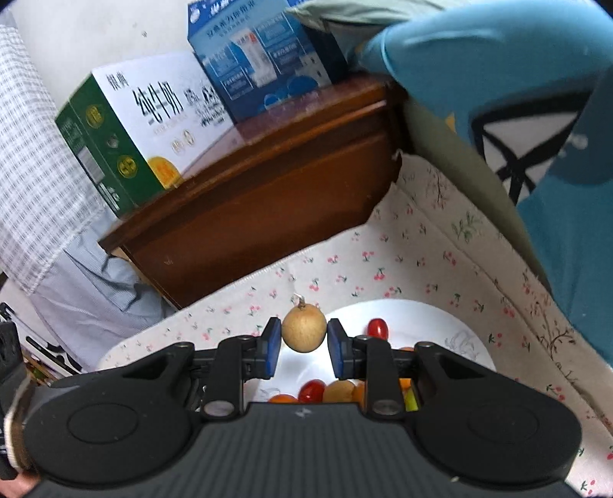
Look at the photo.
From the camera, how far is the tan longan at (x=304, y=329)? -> 5.5 in, roughly.
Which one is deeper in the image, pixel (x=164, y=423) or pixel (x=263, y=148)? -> Pixel (x=263, y=148) is further.
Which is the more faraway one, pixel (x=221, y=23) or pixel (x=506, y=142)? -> Pixel (x=221, y=23) is deeper.
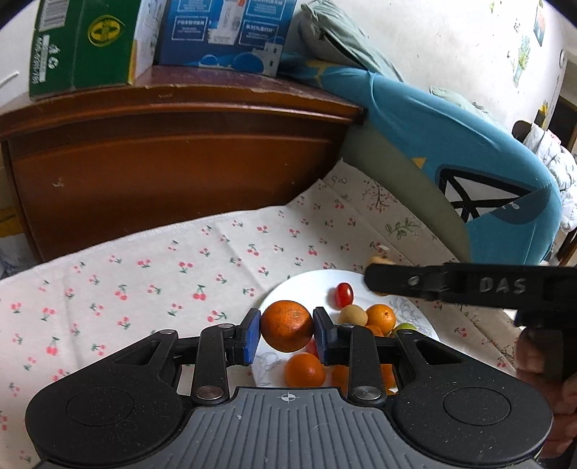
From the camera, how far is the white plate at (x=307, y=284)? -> 10.9 in, roughly.
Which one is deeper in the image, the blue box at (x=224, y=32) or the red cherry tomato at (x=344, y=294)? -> The blue box is further.
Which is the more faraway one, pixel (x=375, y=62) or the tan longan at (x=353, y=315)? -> Pixel (x=375, y=62) is deeper.
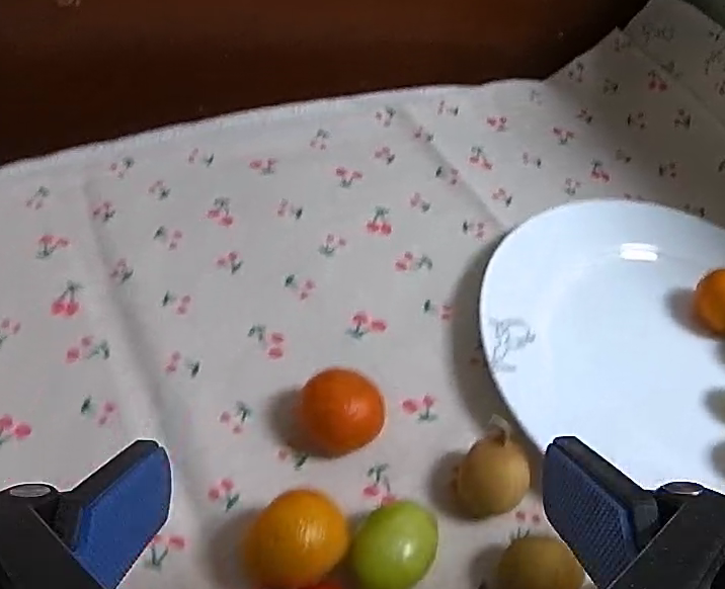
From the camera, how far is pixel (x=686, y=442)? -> 11.8 in, roughly.
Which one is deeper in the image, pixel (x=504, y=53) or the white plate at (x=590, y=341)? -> Pixel (x=504, y=53) is further.
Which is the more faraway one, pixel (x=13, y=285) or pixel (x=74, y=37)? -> Pixel (x=74, y=37) is deeper.
